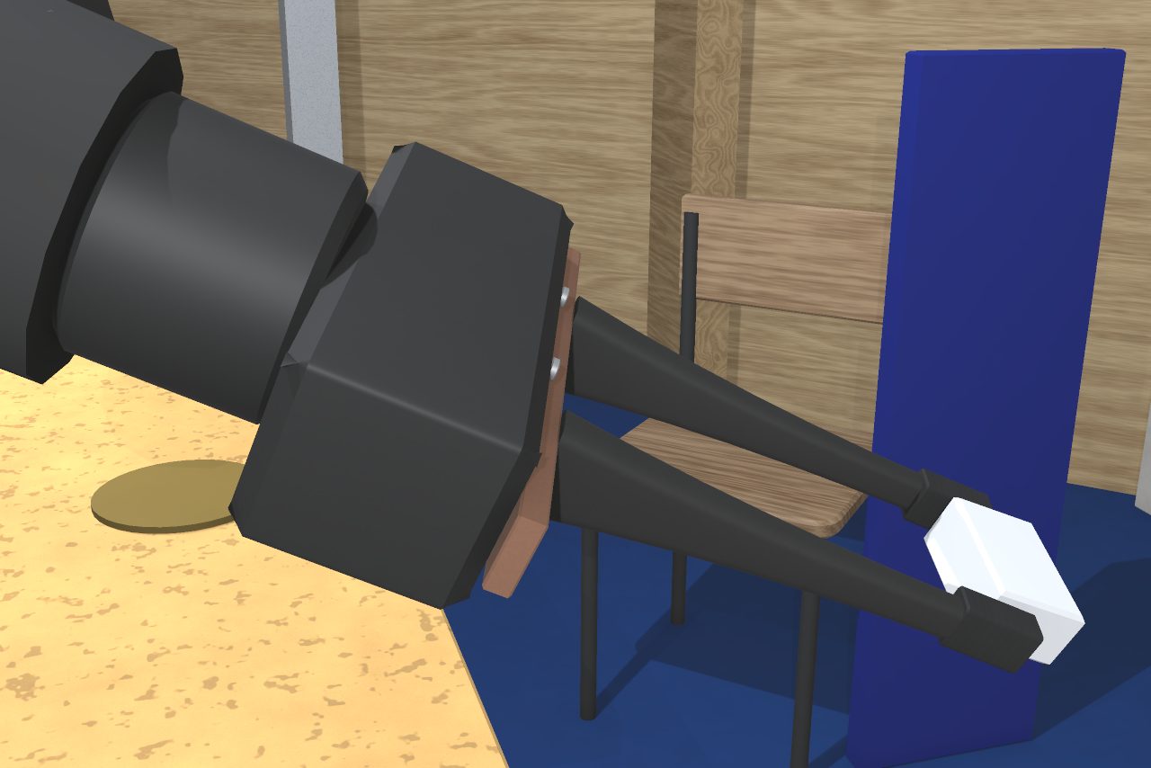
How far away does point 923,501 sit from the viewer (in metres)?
0.319

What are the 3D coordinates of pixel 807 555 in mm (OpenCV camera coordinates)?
(49, 36, 269)

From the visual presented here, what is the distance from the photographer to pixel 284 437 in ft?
0.744

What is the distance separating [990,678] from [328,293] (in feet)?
6.632

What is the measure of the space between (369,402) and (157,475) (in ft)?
1.912

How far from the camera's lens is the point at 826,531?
6.149 feet

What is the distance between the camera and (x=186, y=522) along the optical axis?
698mm

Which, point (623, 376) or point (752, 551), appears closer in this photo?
point (752, 551)

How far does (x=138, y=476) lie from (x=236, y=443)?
0.254ft

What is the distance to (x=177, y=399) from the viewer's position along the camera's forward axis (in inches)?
35.65

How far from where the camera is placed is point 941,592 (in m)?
0.279

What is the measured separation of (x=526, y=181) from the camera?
372.0 centimetres

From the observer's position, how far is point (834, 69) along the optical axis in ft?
10.497

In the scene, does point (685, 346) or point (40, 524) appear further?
point (685, 346)

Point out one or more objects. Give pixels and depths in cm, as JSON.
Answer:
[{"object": "block", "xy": [1004, 568], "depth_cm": 29.4}]

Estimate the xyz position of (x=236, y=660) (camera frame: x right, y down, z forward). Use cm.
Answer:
(-15.2, 12.4, 56.8)

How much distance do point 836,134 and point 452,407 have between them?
3161mm

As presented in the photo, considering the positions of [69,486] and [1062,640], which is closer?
[1062,640]
